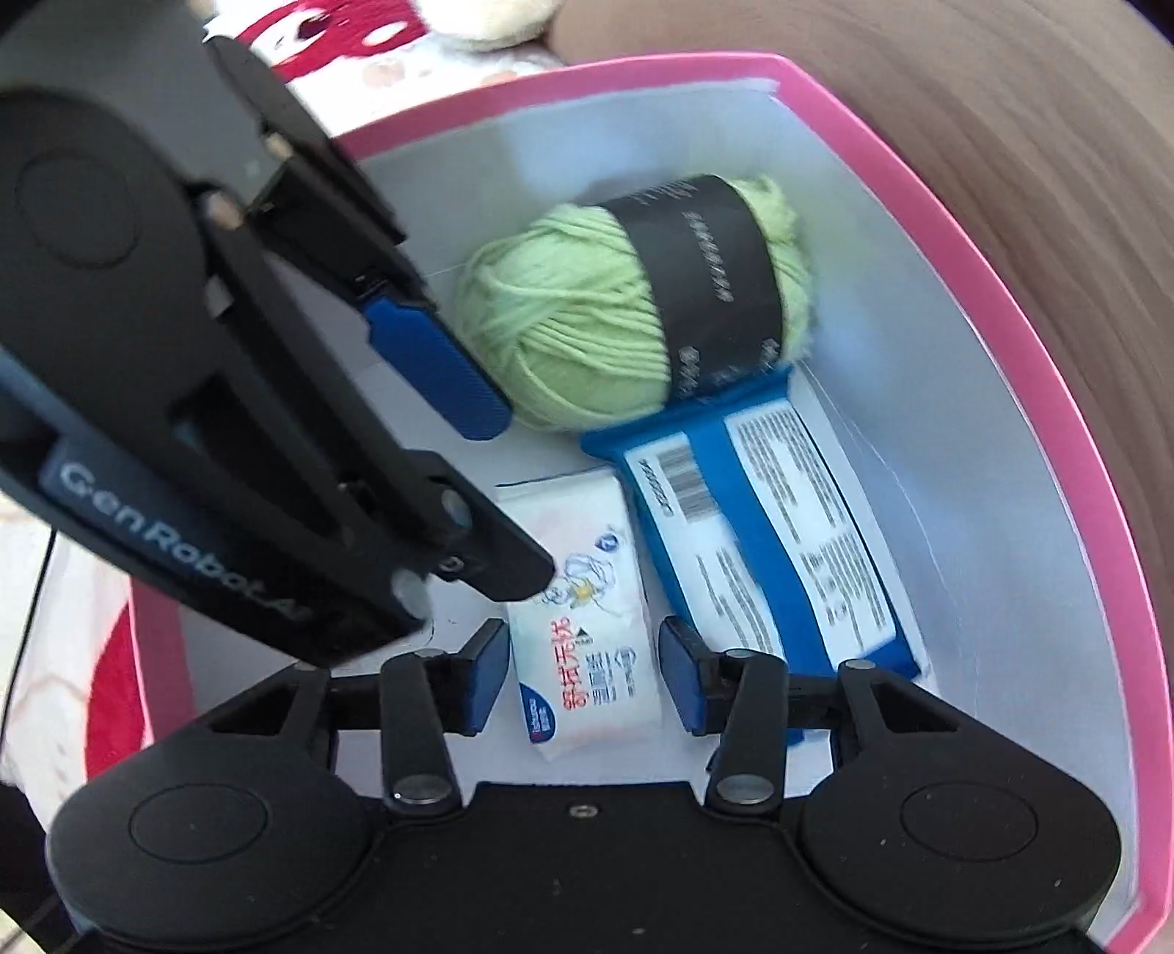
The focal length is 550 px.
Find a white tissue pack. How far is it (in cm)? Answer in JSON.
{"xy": [585, 657], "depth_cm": 15.4}
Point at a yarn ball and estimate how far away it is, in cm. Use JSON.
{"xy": [556, 312], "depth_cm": 14.3}
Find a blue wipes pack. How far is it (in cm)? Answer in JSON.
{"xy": [752, 528], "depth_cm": 16.7}
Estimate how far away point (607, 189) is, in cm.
16.0
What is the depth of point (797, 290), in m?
0.149
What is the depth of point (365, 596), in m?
0.064
